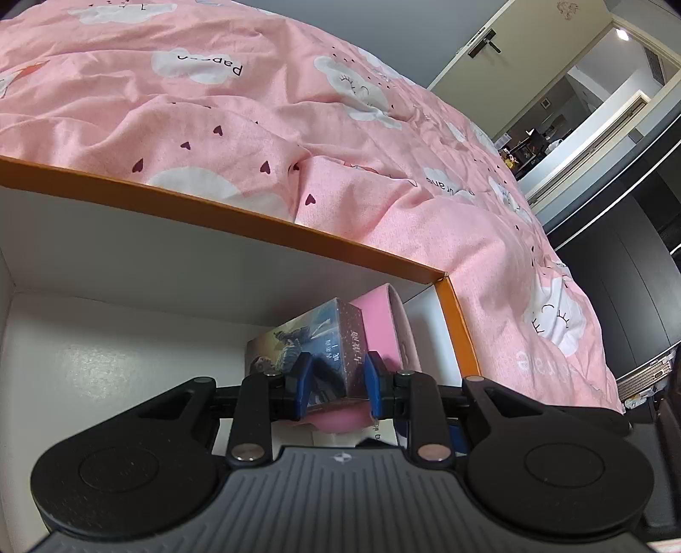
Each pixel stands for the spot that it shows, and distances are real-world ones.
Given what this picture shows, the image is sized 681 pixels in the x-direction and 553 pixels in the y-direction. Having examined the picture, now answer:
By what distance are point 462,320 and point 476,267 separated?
0.291 feet

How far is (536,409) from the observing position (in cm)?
7.1

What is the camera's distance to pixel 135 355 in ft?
0.566

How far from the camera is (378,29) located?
140.7cm

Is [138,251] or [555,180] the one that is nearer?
[138,251]

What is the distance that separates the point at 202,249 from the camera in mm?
154

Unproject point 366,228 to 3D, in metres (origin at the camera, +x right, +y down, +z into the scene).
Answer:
(0.025, -0.055, 0.314)

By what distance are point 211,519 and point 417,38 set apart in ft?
7.005

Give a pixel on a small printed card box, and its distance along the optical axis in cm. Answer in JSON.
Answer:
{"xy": [323, 335], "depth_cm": 15.5}

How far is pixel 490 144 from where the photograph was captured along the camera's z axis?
1169 mm

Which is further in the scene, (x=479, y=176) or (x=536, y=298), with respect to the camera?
(x=479, y=176)

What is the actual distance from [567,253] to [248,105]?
6.499 ft

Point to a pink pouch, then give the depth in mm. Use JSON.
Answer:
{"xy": [378, 323], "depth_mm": 160}

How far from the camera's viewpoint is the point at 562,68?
1.491 metres

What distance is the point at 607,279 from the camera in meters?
1.358

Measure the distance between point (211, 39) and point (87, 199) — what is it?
0.472 metres

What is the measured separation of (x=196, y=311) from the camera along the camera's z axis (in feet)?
0.677

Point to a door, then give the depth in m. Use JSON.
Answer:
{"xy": [489, 46], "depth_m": 1.417}

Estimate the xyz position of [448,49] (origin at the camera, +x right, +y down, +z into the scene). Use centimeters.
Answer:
(66.9, -148.0, 151.3)

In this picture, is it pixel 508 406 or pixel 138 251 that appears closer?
pixel 508 406
